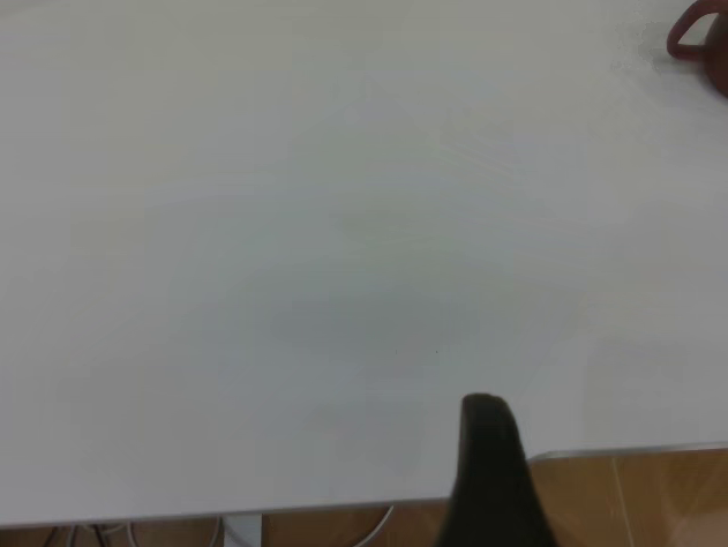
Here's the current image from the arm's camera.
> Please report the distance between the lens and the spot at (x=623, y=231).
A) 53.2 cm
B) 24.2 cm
A
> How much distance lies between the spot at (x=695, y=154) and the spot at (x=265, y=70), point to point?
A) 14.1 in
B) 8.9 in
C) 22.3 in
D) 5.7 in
A
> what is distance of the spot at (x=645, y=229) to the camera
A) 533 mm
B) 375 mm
A
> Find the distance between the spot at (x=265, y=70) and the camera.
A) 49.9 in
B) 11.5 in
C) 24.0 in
C
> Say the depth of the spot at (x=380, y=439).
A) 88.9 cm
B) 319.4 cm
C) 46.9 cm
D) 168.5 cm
C
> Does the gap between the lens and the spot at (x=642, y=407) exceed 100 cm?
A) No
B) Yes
A
